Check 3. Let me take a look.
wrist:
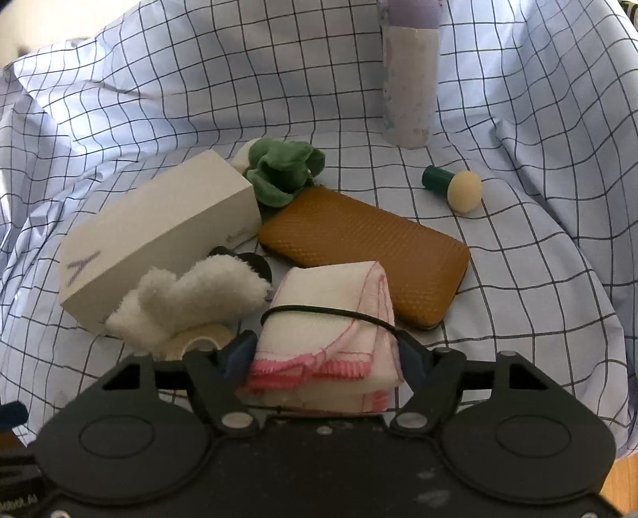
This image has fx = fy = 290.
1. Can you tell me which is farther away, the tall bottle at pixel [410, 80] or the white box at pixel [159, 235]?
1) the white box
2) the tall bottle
2
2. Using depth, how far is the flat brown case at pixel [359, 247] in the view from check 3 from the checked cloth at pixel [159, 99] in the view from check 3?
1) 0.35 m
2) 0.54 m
1
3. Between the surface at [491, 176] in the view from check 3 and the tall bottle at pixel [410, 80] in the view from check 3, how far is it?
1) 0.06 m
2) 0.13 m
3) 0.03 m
2
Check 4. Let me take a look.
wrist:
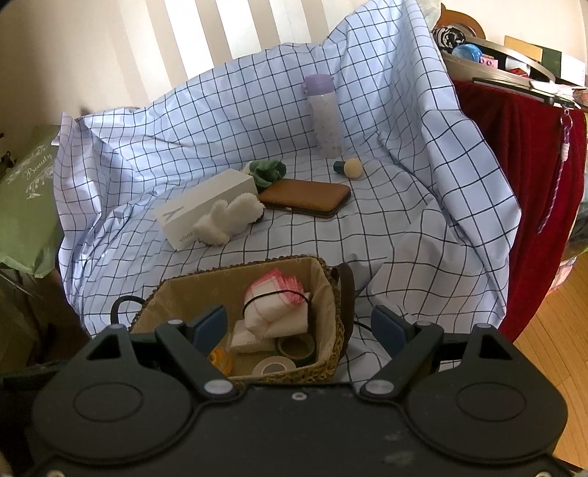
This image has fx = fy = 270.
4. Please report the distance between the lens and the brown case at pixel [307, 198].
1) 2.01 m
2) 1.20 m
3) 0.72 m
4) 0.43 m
4
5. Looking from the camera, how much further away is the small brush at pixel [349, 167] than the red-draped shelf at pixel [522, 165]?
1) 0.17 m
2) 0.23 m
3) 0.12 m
2
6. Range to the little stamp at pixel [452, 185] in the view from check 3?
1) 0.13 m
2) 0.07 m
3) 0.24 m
3
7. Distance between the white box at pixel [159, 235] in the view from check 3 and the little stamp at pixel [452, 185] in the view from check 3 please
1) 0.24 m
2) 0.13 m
1
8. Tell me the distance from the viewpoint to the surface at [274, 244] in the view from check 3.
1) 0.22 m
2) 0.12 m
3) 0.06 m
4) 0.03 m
1
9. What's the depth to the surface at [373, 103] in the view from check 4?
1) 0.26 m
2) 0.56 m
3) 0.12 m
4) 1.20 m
2
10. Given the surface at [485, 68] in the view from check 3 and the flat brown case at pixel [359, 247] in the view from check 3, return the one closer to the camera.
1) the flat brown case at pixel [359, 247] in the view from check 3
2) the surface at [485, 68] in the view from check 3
1
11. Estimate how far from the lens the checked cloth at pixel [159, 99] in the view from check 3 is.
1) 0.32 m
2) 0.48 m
1
